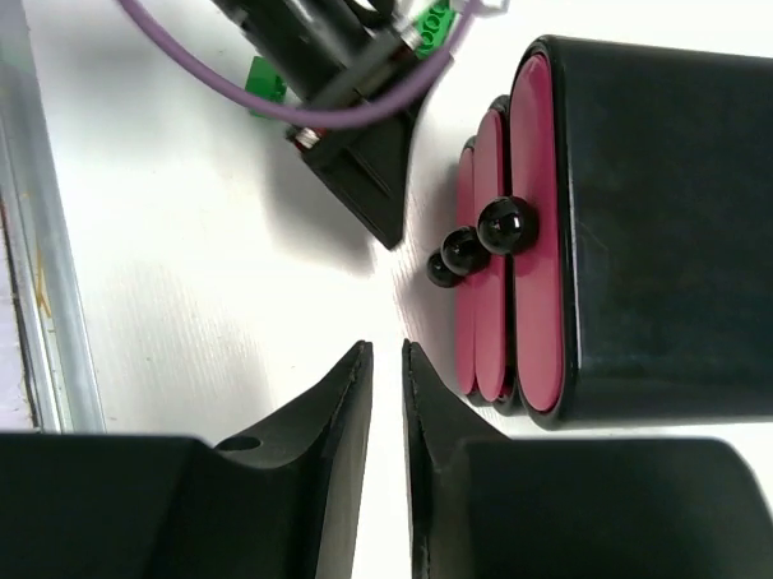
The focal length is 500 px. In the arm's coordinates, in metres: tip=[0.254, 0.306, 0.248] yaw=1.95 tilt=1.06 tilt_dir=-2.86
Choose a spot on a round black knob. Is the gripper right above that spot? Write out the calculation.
Round black knob: pixel (508, 219)
Spot straight below the gripper: (346, 370)
Gap right in the image ≈ 0.066 m
Gap up in the image ≈ 0.068 m
Image right, in the arm's axes = (cos(yaw), sin(yaw)) = (cos(1.95), sin(1.95)) = (-0.370, 0.929)
Image up, in the arm's axes = (-sin(yaw), cos(yaw)) = (-0.929, -0.370)
Move = gap right × image right + gap up × image up = 0.066 × (-0.370, 0.929) + 0.068 × (-0.929, -0.370) = (-0.088, 0.036) m
New position = tip + move = (0.254, 0.306) + (-0.088, 0.036) = (0.166, 0.342) m
Distance to move = √((-0.088)² + 0.036²) = 0.095 m
Lined up (within 0.02 m)? 0.095 ≥ 0.02, so no
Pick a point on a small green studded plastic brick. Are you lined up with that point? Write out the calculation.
Small green studded plastic brick: pixel (264, 83)
Spot straight below the gripper: (346, 370)
Gap right in the image ≈ -0.067 m
Gap up in the image ≈ 0.205 m
Image right, in the arm's axes = (cos(yaw), sin(yaw)) = (cos(1.95), sin(1.95)) = (-0.370, 0.929)
Image up, in the arm's axes = (-sin(yaw), cos(yaw)) = (-0.929, -0.370)
Move = gap right × image right + gap up × image up = -0.067 × (-0.370, 0.929) + 0.205 × (-0.929, -0.370) = (-0.166, -0.138) m
New position = tip + move = (0.254, 0.306) + (-0.166, -0.138) = (0.088, 0.168) m
Distance to move = √((-0.166)² + (-0.138)²) = 0.216 m
Lined up (within 0.02 m)? 0.216 ≥ 0.02, so no
